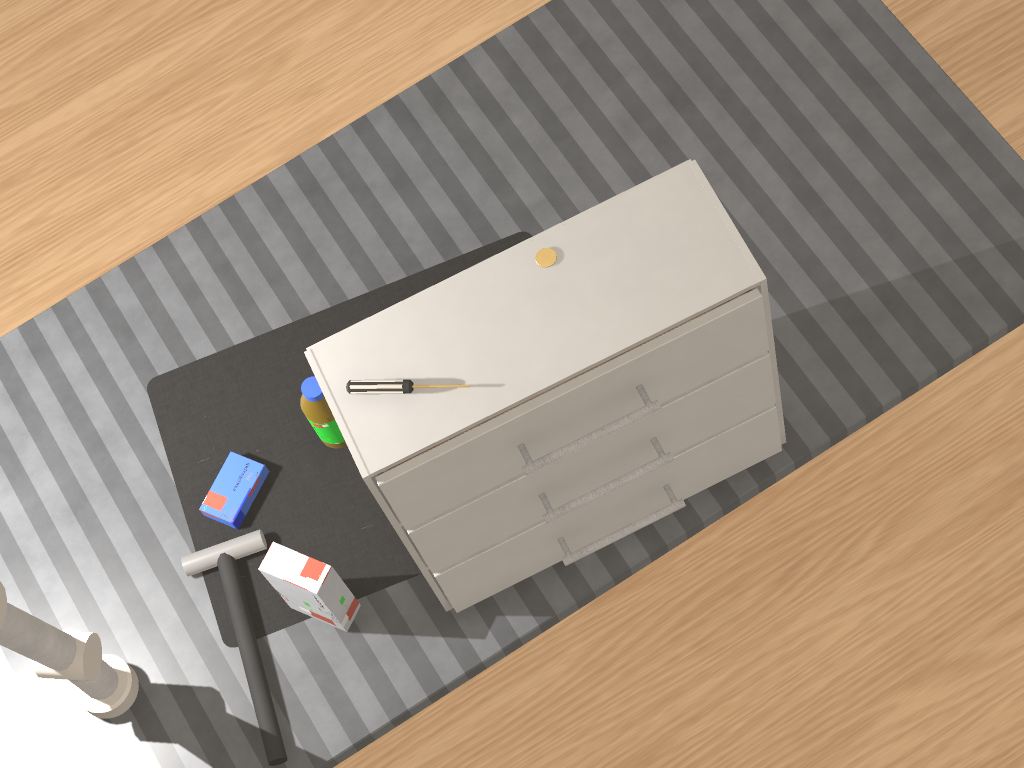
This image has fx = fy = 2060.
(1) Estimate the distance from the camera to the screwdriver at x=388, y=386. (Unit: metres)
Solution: 2.24 m.
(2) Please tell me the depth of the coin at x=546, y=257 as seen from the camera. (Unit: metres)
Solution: 2.29 m.
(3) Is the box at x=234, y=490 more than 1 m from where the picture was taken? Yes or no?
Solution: Yes.
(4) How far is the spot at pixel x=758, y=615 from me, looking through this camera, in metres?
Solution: 3.28 m.
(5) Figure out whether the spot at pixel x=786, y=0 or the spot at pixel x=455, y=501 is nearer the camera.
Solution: The spot at pixel x=455, y=501.
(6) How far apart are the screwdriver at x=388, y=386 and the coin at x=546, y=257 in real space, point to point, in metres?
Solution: 0.23 m.
